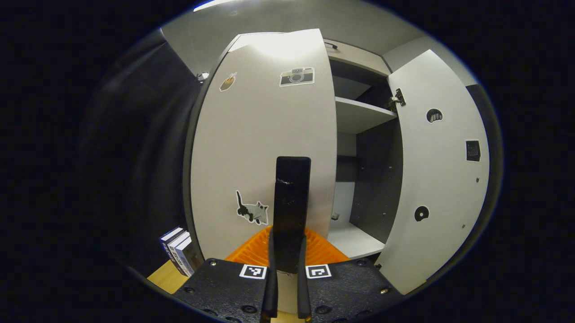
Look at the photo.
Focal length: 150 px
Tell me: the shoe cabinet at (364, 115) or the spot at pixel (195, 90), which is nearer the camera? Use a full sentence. Between the shoe cabinet at (364, 115) and the spot at pixel (195, 90), the one more in the foreground is the shoe cabinet at (364, 115).
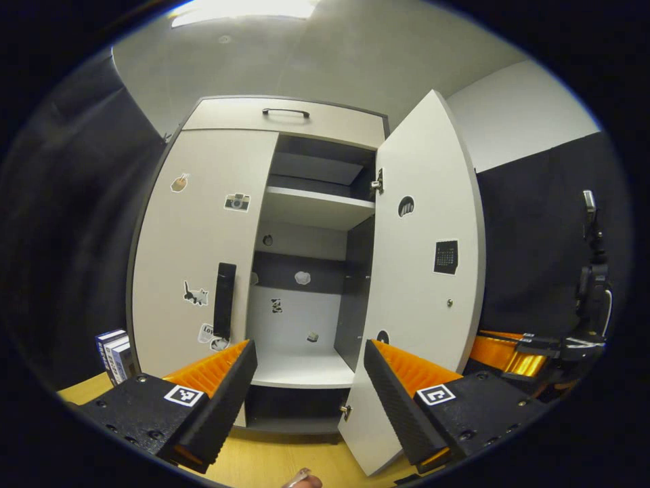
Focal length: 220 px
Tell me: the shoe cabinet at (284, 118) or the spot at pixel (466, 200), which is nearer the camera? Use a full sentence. Between the shoe cabinet at (284, 118) and the spot at pixel (466, 200), the one more in the foreground is the spot at pixel (466, 200).
